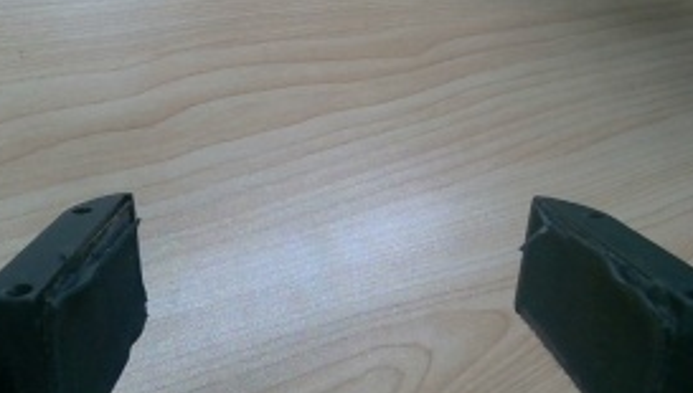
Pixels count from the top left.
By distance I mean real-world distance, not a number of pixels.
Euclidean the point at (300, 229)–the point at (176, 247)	1.7 inches
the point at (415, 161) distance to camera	8.9 inches
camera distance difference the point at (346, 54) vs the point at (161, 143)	2.3 inches
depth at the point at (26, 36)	7.5 inches
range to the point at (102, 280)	3.2 inches
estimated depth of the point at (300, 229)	7.4 inches
